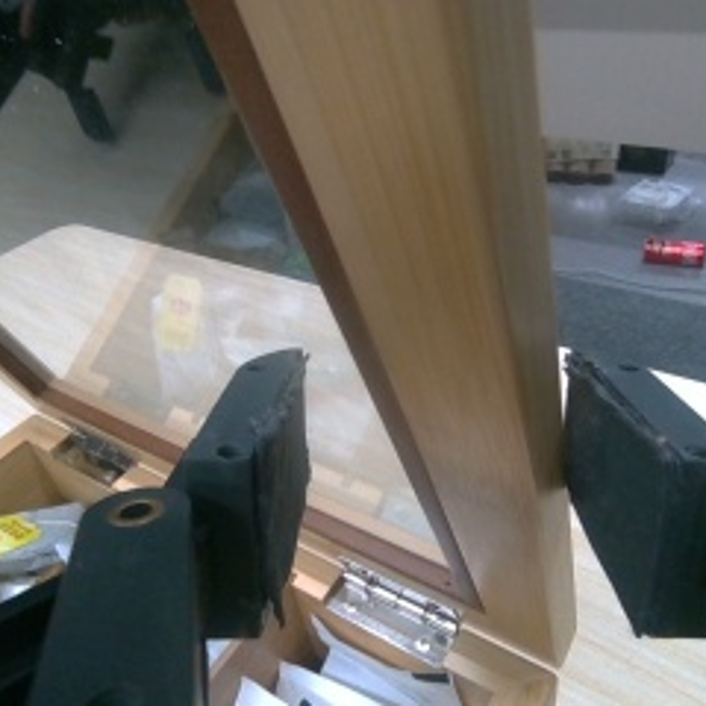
In this picture, how far from the camera is the metal hinge at pixel (372, 601)?
about 185mm
How long is it, the metal hinge at pixel (372, 601)?
about 37mm
How wide should I open the fingers to get around the metal hinge at pixel (372, 601)?
about 15mm
